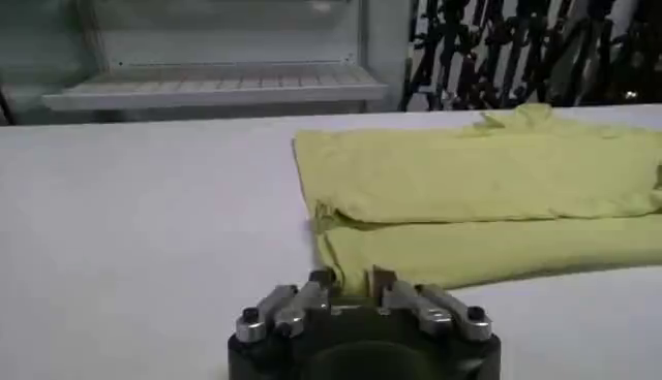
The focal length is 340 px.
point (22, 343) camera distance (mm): 185
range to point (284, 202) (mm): 312
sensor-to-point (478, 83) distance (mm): 1139
